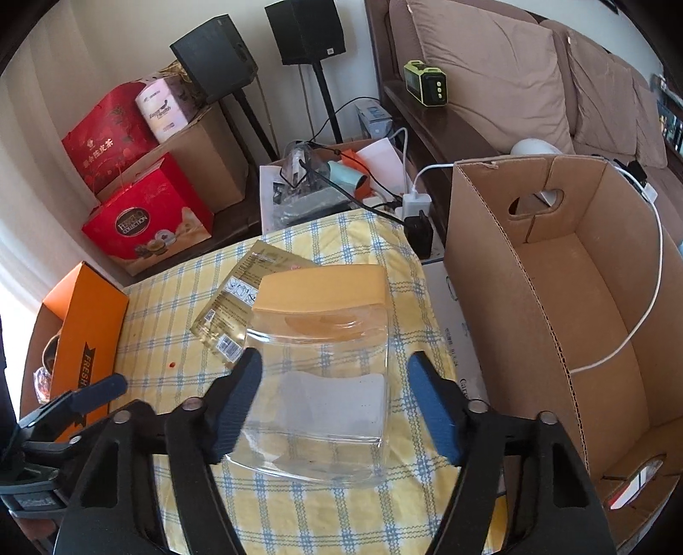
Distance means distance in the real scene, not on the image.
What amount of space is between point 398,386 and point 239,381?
0.388 ft

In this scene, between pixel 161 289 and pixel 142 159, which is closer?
pixel 161 289

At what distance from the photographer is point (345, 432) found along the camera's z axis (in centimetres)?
15.9

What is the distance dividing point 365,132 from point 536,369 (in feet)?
2.939

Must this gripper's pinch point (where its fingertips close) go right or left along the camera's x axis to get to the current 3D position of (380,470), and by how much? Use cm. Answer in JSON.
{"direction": "right", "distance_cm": 2.9}

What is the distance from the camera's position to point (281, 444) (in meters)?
0.163

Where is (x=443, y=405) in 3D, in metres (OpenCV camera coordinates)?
(0.037, 0.041, 0.076)

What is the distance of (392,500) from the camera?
0.124m

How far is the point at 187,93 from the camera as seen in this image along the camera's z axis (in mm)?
494

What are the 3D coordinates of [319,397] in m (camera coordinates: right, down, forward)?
(-0.011, 0.082, 0.178)

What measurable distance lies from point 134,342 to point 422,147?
0.586 metres

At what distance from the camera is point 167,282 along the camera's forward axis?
0.287m

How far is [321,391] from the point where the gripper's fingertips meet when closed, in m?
0.067

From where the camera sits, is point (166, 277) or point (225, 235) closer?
point (166, 277)

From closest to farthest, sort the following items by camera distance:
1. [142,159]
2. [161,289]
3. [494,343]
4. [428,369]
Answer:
[428,369], [494,343], [161,289], [142,159]

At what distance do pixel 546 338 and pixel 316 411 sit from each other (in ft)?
0.515

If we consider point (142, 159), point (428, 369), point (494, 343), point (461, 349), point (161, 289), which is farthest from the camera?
point (142, 159)

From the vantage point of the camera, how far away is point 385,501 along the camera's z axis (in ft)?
0.411

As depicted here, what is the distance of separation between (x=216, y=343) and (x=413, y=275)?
188mm

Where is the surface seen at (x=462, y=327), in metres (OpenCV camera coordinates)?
(0.140, 0.048, 0.261)

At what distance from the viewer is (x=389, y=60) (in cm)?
62.3

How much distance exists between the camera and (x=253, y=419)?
0.582 feet

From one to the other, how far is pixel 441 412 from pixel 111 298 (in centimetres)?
38.3

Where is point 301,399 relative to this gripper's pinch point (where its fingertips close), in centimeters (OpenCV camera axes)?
(-2.6, 4.9, 5.0)

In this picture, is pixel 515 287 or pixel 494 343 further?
pixel 494 343

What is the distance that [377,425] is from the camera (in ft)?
0.514

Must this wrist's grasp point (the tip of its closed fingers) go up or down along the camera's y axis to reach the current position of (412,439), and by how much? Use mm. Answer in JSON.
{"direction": "down", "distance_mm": 66}
